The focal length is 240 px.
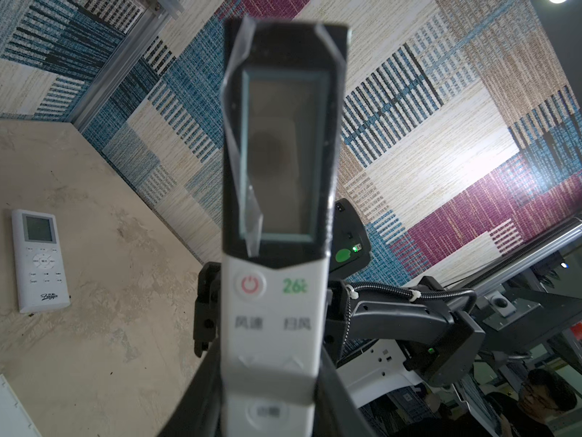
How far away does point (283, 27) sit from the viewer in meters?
0.05

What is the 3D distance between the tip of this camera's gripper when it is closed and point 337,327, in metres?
0.10

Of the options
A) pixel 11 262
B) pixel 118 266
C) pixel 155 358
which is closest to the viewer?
pixel 11 262

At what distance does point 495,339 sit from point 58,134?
3.796ft

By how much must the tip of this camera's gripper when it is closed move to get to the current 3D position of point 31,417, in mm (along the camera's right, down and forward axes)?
(-279, 161, 153)

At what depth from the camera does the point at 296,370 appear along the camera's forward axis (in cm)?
7.0

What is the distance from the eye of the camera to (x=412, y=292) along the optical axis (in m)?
0.37

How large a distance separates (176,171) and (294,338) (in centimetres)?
67.0

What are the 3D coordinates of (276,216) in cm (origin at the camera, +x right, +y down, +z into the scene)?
(-0.4, -0.1, 6.1)

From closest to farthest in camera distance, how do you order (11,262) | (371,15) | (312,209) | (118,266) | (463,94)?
1. (312,209)
2. (11,262)
3. (118,266)
4. (371,15)
5. (463,94)

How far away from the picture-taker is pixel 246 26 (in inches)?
2.03

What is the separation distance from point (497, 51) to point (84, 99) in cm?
96.9

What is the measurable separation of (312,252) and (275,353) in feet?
0.09

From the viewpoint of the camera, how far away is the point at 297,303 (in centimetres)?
6.6

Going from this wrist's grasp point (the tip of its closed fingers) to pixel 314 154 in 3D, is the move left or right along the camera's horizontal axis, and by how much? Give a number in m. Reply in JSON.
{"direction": "right", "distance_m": 0.016}

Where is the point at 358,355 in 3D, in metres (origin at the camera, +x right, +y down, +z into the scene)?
(0.117, 0.228, 0.457)

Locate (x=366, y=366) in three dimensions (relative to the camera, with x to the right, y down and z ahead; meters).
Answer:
(0.124, 0.233, 0.437)

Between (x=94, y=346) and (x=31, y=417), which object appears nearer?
(x=31, y=417)

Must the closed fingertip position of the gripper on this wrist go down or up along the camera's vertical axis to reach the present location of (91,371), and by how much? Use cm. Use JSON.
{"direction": "down", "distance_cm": 15.4}

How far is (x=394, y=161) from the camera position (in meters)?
0.64

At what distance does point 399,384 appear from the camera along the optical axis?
1.348 feet

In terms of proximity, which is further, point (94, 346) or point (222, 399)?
point (94, 346)

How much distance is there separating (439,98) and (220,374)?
2.327 feet

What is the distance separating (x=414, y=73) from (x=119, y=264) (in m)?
0.75

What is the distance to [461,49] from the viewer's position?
1.875 feet

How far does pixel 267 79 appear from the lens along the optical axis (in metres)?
0.06

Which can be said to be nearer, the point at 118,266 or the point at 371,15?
the point at 118,266
